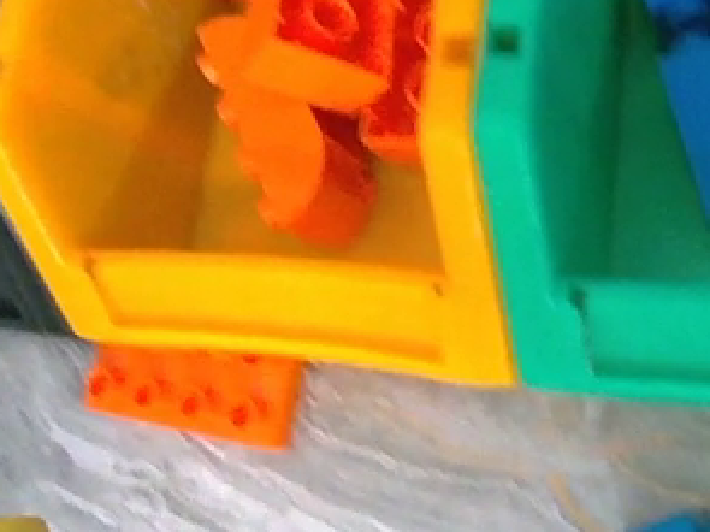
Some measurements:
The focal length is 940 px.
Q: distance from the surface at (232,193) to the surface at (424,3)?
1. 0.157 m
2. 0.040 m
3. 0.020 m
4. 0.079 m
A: 4
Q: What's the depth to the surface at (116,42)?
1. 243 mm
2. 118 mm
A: 1
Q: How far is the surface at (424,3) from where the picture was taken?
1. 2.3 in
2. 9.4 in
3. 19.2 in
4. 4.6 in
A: 2
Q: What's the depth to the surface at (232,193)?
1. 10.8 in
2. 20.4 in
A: 1
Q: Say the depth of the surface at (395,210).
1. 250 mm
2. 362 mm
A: 1
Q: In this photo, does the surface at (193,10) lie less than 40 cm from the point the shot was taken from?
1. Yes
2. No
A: 1
